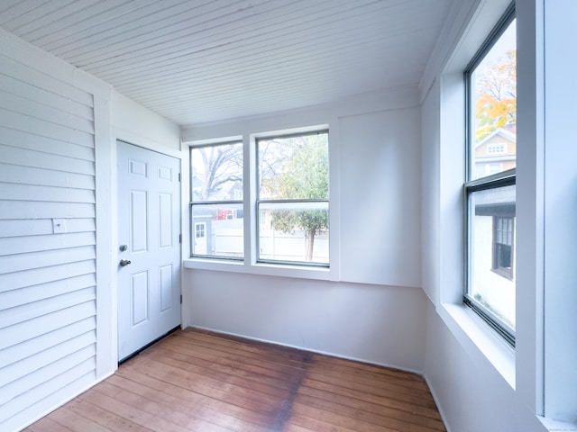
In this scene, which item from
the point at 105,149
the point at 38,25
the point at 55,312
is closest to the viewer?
the point at 38,25

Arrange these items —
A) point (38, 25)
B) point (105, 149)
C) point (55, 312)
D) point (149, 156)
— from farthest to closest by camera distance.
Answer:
1. point (149, 156)
2. point (105, 149)
3. point (55, 312)
4. point (38, 25)

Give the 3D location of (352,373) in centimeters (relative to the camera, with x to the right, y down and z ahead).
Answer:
(56, 139, 197)

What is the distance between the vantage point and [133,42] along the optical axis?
59.0 inches

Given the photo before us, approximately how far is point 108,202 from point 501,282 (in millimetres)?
2788

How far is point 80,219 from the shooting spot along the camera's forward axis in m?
1.78

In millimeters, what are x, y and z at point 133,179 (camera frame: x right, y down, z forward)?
(-1544, -365, 2230)

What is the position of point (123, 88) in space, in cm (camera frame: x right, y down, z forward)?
(-150, -116, 204)

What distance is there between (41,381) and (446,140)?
3.19 metres

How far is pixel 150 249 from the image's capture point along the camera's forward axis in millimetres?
2408

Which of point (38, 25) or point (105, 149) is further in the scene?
point (105, 149)

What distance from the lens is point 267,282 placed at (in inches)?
97.7

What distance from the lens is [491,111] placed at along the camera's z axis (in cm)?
113

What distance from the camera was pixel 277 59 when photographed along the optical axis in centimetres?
164

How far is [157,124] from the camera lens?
250 cm

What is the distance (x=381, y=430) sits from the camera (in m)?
1.43

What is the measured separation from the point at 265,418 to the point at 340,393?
23.6 inches

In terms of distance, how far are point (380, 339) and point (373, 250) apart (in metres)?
0.83

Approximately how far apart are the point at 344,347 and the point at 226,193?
2137 mm

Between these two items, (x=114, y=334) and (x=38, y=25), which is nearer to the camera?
(x=38, y=25)

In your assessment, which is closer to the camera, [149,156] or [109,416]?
[109,416]

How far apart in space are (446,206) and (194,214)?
2709 millimetres

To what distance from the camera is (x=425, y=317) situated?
196cm
